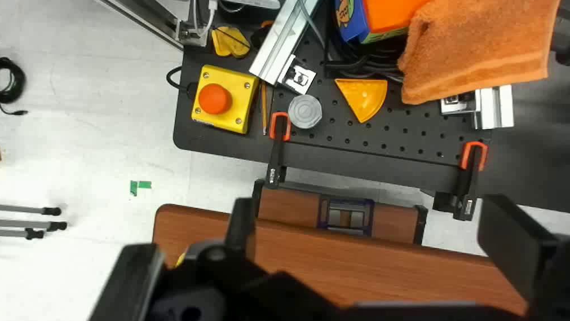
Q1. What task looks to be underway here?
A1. No clear task is visible; the gripper is just above the work area and doesn't seem to be holding anything.

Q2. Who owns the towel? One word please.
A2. Unknown

Q3. Tell me the distance from the viewpoint to the emergency-stop button at (214, 99). Report lengths in m. No need to be exact.
A3. 0.51 m

Q4. How much more depth does the spot at pixel (433, 221) have than the black pegboard bench at (543, 161) in m? No need to be exact.
A4. 0.73 m

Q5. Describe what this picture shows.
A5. A gripper camera looks down at a black perforated work surface holding a yellow box with a red-orange button, an orange towel, cables and clamps, with a brown wooden surface next to it and a pale floor below.

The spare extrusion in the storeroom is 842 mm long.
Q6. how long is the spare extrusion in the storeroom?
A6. The spare extrusion in the storeroom is 842 mm long.

